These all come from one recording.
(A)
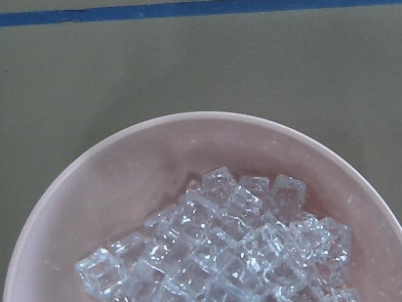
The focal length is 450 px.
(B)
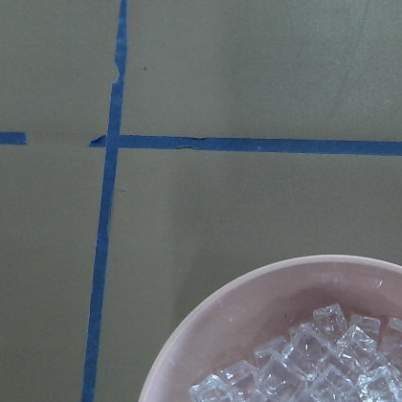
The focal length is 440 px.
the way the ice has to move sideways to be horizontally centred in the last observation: left.
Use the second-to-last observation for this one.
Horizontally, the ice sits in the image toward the left.
